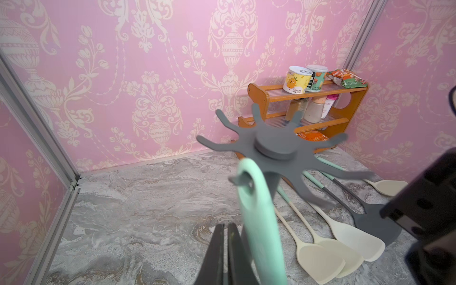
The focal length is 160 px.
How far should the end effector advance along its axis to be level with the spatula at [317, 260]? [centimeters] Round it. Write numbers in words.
sixteen centimetres
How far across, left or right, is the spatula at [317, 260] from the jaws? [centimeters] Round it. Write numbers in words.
right twenty-two centimetres
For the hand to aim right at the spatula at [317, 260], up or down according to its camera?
down
